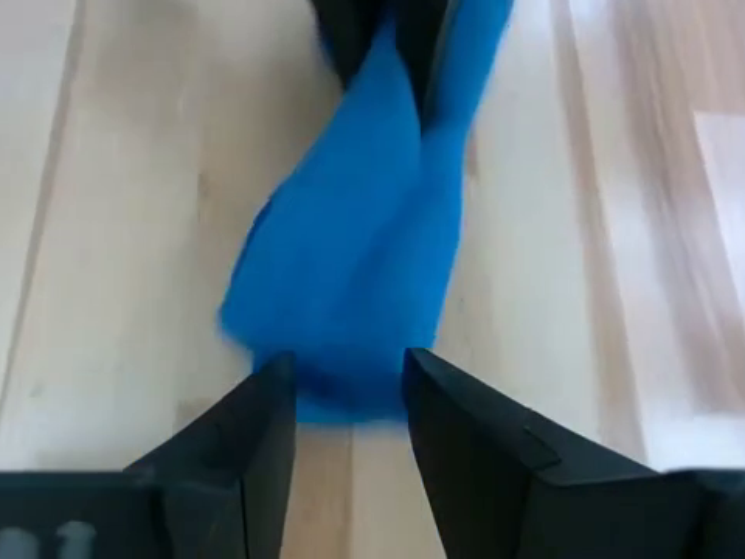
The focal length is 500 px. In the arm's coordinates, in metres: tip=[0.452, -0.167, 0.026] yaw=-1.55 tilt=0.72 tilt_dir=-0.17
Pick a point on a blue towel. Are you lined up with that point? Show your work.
Blue towel: at (343, 269)
Going straight down, the gripper lands at: (342, 376)
Gap right in the image ≈ 0.001 m
Gap up in the image ≈ 0.026 m
Image right, in the arm's axes = (cos(yaw), sin(yaw)) = (cos(-1.55), sin(-1.55)) = (0.021, -1.000)
Image up, in the arm's axes = (-sin(yaw), cos(yaw)) = (1.000, 0.021)
Move = gap right × image right + gap up × image up = 0.001 × (0.021, -1.000) + 0.026 × (1.000, 0.021) = (0.026, 0.000) m
Goal = tip + move = (0.452, -0.167) + (0.026, 0.000) = (0.478, -0.167) m
Length of the move = √(0.026² + 0.000²) = 0.026 m
Lined up (within 0.02 m)? 0.026 ≥ 0.02, so no
